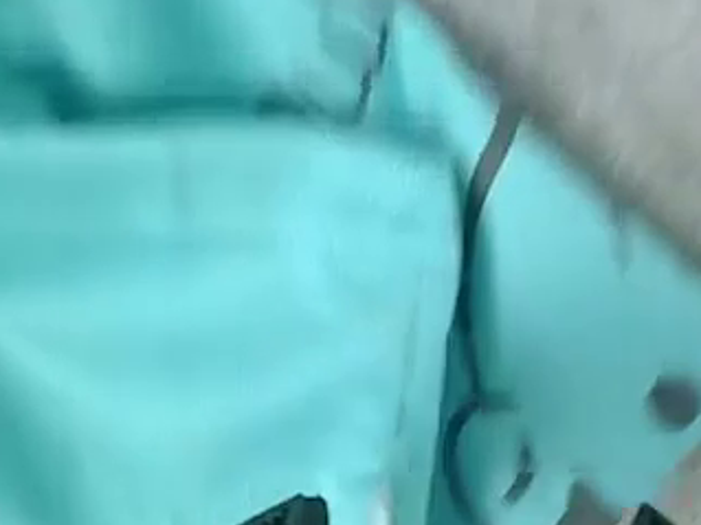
### Report the depth value at the teal shirt near column 115, row 302.
About 157 mm

### Determine whether the spot at column 51, row 148 is located at a distance greater than 90 mm from the camera.
Yes

### What's the z-distance of the spot at column 539, row 174 from the camera?
About 164 mm

